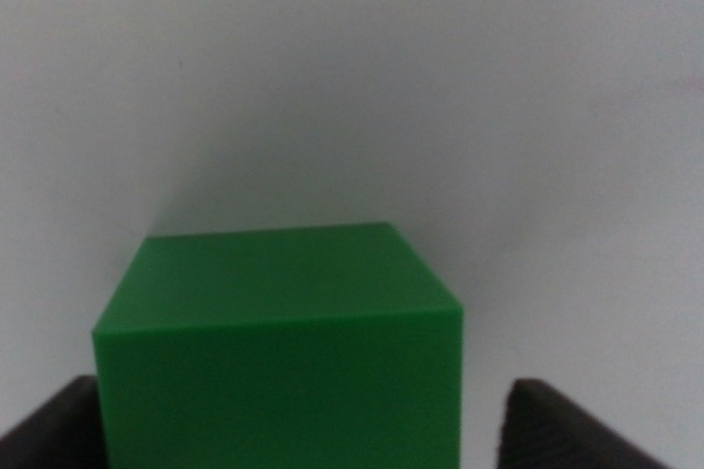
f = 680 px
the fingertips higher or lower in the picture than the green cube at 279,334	lower
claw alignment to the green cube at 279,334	left 0.5 cm, up 2.7 cm
